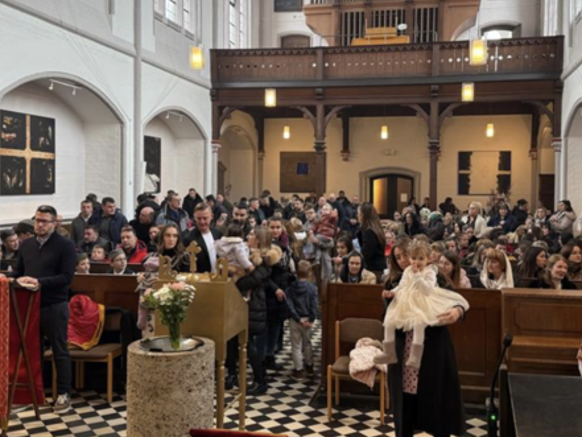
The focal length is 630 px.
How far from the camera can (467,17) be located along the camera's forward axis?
18.3 m

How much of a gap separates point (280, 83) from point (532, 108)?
7.88 m

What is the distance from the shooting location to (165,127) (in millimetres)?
16462

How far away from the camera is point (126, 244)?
7.82 metres

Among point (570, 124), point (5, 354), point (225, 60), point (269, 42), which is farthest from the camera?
point (269, 42)

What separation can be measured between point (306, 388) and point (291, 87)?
11.5 m

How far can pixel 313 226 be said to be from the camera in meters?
10.3

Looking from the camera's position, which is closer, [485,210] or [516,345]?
[516,345]

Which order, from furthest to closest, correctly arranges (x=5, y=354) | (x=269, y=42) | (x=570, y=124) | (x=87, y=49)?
(x=269, y=42)
(x=570, y=124)
(x=87, y=49)
(x=5, y=354)

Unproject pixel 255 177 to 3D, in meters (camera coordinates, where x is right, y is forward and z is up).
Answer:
(-1.20, 21.39, 1.39)

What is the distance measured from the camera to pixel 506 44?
15.1 m

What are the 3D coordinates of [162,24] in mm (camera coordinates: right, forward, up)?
(-2889, 14252, 4388)

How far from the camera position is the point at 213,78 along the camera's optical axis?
1679 cm

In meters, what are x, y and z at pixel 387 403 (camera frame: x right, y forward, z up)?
(0.87, 5.72, -1.66)

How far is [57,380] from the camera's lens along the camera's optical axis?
227 inches

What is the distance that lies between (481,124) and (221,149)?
8.52m

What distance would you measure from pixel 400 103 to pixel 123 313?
11.6 m

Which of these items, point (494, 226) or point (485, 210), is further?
point (485, 210)

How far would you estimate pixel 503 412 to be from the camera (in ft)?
9.92

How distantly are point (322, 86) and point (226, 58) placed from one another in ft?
8.89

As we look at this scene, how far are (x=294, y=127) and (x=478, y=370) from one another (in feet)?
53.8

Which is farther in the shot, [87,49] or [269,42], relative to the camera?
[269,42]

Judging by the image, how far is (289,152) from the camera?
2136 centimetres
